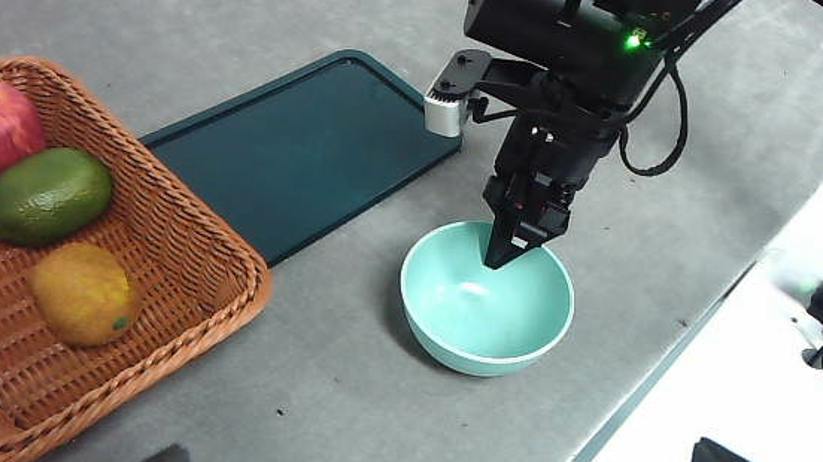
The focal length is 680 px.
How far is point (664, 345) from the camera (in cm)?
52.8
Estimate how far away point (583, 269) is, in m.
0.562
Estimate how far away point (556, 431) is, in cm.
46.7
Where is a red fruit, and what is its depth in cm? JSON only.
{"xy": [0, 131], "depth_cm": 44.2}
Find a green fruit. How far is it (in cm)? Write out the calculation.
Location: (55, 191)
Opposite edges: (25, 158), (64, 236)
Size in the image = √((64 − 25)² + (236 − 158)²) = 87 px
True size ≈ 5.5 cm
Distance = focal length × true size ÷ size in the image = 680 × 5.5 ÷ 87 = 43.0 cm
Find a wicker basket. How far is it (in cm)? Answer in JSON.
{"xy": [30, 392], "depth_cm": 40.9}
